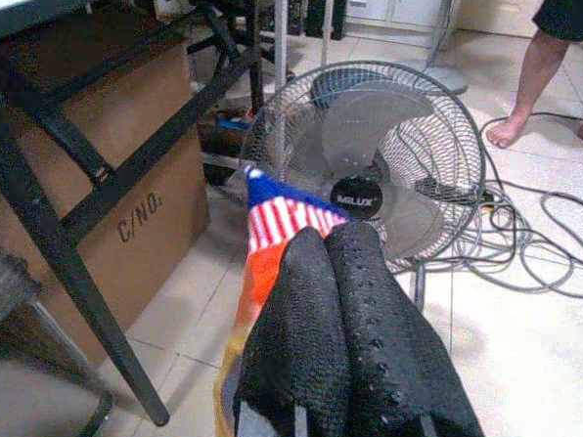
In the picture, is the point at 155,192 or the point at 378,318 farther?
the point at 155,192

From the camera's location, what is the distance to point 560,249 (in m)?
1.138

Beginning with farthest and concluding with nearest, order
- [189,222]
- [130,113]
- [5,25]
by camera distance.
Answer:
1. [189,222]
2. [130,113]
3. [5,25]

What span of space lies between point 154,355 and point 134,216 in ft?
1.034

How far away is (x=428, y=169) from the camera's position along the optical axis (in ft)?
2.656

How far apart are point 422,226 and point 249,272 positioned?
28.67 inches

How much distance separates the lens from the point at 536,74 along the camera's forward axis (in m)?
1.415

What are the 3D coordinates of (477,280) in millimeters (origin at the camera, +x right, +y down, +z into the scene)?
(501, 165, 1050)

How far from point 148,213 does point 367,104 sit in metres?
0.502

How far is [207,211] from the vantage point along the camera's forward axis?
113.1cm

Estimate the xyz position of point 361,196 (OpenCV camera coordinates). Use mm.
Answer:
(134, -41, 751)

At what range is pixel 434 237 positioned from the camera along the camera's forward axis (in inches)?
31.63

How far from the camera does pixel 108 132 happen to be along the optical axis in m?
0.668

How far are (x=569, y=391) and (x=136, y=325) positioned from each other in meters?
0.977

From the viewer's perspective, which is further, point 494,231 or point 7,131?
point 494,231

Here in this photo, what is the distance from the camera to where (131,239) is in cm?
80.9

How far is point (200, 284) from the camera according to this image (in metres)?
1.007

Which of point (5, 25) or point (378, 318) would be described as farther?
point (5, 25)

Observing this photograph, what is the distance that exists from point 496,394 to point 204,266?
745mm

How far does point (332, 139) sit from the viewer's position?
2.449 feet

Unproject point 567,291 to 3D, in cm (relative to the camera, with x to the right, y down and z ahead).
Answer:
(73.4, 19.5, 103.2)

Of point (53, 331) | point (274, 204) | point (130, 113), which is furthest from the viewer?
point (130, 113)

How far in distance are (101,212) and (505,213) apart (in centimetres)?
117.9
